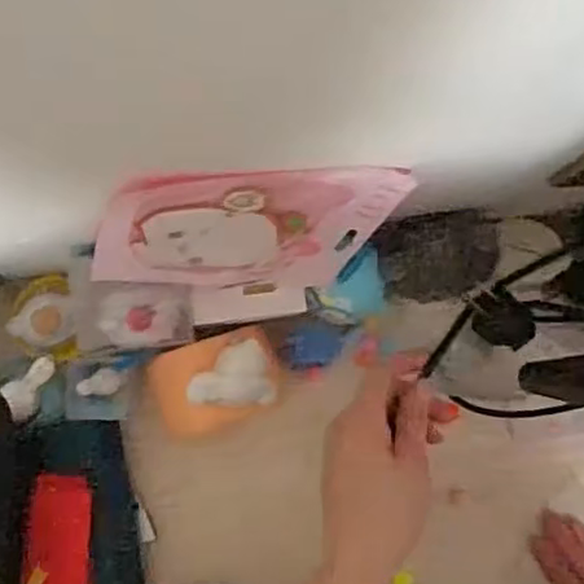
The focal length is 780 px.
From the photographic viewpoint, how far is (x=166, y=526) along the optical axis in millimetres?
599

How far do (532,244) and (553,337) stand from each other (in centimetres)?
7.4

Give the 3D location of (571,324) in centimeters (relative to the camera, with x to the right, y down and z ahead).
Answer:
(21.2, 2.5, 61.1)

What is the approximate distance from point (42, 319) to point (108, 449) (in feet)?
0.363

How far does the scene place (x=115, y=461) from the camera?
0.578m

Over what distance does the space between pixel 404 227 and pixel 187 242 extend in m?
0.169

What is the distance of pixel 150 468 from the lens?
591 mm

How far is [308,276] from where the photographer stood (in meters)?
0.539

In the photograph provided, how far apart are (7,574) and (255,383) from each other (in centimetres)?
22.8

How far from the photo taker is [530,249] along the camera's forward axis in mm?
611

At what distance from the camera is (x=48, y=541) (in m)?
0.557

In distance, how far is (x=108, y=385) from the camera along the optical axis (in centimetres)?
56.6

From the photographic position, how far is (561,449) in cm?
64.6

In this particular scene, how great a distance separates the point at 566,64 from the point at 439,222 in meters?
0.378

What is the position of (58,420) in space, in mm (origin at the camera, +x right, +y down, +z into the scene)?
(-170, 93, 549)

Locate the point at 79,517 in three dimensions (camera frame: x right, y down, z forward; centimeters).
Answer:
(-15.9, 16.8, 56.3)

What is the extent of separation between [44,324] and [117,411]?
0.085m

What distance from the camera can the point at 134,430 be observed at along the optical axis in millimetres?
581
